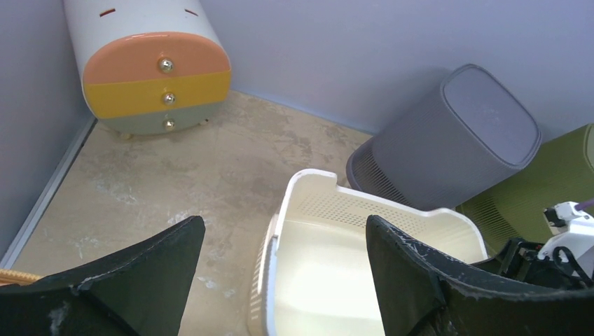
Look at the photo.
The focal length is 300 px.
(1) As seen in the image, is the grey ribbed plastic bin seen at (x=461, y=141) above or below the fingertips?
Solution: Above
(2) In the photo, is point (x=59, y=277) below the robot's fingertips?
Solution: Yes
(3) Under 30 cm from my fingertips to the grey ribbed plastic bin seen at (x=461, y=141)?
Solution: No
